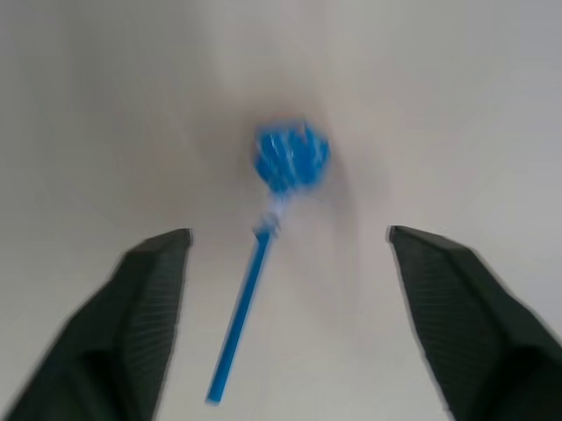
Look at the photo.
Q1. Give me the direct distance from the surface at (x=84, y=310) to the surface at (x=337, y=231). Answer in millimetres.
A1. 83

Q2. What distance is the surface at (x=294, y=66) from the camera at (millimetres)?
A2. 118

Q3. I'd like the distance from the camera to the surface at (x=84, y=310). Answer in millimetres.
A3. 62

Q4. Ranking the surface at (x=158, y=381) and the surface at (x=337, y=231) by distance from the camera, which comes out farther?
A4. surface at (x=337, y=231)

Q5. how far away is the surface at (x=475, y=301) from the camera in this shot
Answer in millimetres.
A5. 65

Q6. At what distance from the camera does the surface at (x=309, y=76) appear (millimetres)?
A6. 119

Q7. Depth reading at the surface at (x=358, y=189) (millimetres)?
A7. 125

